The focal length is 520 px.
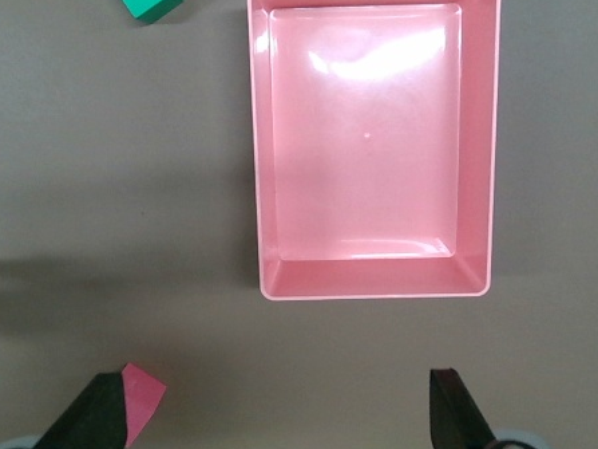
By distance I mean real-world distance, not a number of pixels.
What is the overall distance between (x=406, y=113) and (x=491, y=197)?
0.145 meters

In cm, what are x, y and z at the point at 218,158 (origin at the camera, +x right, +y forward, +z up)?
(-9.5, 61.6, 7.9)

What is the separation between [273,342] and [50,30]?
0.460 metres

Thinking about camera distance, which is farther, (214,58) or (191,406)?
(191,406)

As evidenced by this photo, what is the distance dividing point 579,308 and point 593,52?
311 millimetres

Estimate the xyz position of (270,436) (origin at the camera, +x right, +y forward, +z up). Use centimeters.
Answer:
(-3.7, 71.1, -28.1)

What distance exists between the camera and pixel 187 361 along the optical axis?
0.687 meters

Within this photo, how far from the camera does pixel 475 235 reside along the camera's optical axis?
560mm

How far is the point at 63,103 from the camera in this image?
60.7 centimetres

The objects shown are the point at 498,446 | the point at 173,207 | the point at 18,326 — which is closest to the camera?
the point at 498,446

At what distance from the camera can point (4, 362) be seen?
69.9cm

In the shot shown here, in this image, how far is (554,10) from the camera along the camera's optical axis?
1.819 ft

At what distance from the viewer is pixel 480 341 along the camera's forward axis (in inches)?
26.06

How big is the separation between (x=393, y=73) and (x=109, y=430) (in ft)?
1.698

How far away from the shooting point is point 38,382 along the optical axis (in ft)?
2.313

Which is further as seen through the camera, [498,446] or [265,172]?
[265,172]

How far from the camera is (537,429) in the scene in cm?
69.1

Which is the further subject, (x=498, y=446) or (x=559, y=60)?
(x=559, y=60)

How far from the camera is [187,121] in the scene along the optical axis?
0.606m

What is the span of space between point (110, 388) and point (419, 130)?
51.2cm

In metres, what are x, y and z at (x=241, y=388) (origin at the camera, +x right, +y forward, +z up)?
(-0.075, 0.694, -0.212)

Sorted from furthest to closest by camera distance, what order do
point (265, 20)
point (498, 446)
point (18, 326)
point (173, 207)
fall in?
point (18, 326) → point (173, 207) → point (265, 20) → point (498, 446)

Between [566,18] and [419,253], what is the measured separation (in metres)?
0.317
